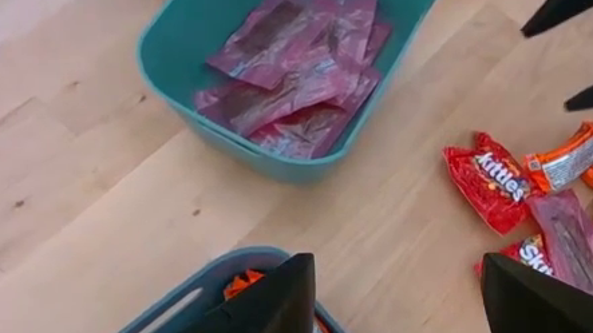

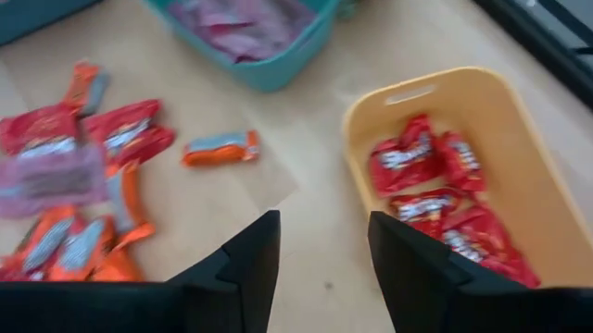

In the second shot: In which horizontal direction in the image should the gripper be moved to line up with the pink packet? Left.
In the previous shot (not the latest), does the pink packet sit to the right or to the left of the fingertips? Right.
